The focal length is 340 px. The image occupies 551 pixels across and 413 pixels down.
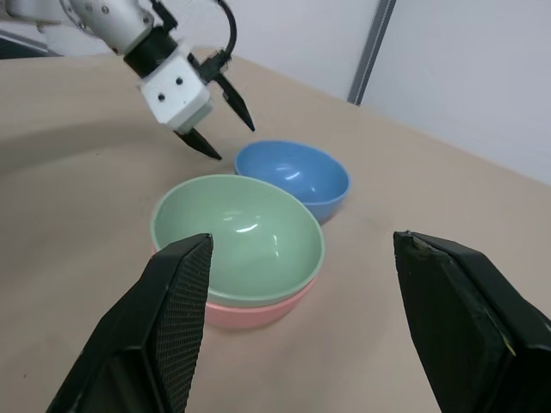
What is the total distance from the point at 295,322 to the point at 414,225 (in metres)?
0.222

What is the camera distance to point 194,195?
0.288m

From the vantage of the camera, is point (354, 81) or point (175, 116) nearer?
point (175, 116)

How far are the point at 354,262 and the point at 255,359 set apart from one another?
0.145 m

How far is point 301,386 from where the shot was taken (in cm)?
23.2

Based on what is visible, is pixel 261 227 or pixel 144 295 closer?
pixel 144 295

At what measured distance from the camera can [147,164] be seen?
0.410 m

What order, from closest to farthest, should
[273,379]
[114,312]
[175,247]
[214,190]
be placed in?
[114,312], [175,247], [273,379], [214,190]

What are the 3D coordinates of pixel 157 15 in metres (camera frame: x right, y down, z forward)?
(-0.105, -0.178, 0.313)

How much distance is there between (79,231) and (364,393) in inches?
10.68

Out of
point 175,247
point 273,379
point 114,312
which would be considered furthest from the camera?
point 273,379

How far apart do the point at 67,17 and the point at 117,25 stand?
43 mm

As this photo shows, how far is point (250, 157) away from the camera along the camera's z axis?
1.249ft

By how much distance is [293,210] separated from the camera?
304mm

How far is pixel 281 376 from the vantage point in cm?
23.5

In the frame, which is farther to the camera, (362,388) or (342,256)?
(342,256)

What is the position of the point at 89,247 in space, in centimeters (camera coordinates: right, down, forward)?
(-15.7, 3.6, 29.3)

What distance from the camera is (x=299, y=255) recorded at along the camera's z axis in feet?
0.934

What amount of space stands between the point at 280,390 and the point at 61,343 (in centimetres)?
15.1

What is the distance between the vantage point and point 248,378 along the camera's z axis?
22.9cm

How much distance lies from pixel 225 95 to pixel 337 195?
0.159 m

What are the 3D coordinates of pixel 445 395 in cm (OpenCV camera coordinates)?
(3.6, 3.9, 6.9)

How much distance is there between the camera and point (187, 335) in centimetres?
7.6
